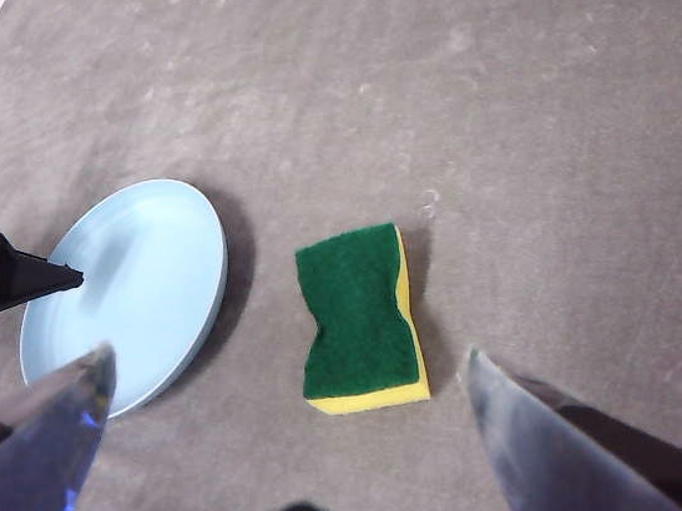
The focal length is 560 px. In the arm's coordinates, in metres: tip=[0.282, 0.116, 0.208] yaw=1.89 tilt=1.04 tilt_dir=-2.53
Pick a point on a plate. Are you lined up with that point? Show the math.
Plate: pixel (148, 248)
Where the gripper would land, going straight down: (465, 508)
Gap right in the image ≈ -0.226 m
Gap up in the image ≈ 0.217 m
Image right, in the arm's axes = (cos(yaw), sin(yaw)) = (cos(1.89), sin(1.89)) = (-0.314, 0.949)
Image up, in the arm's axes = (-sin(yaw), cos(yaw)) = (-0.949, -0.314)
Move = gap right · image right + gap up · image up = -0.226 · (-0.314, 0.949) + 0.217 · (-0.949, -0.314) = (-0.135, -0.283) m
Goal = tip + move = (0.282, 0.116) + (-0.135, -0.283) = (0.147, -0.167) m
Length of the move = √((-0.135)² + (-0.283)²) = 0.314 m
Lined up (within 0.02 m)? 0.314 ≥ 0.02, so no
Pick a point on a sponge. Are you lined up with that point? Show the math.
Sponge: pixel (364, 365)
Where the gripper would land, going straight down: (465, 508)
Gap right in the image ≈ -0.034 m
Gap up in the image ≈ 0.067 m
Image right, in the arm's axes = (cos(yaw), sin(yaw)) = (cos(1.89), sin(1.89)) = (-0.314, 0.949)
Image up, in the arm's axes = (-sin(yaw), cos(yaw)) = (-0.949, -0.314)
Move = gap right · image right + gap up · image up = -0.034 · (-0.314, 0.949) + 0.067 · (-0.949, -0.314) = (-0.053, -0.053) m
Goal = tip + move = (0.282, 0.116) + (-0.053, -0.053) = (0.229, 0.063) m
Length of the move = √((-0.053)² + (-0.053)²) = 0.075 m
Lined up (within 0.02 m)? 0.075 ≥ 0.02, so no
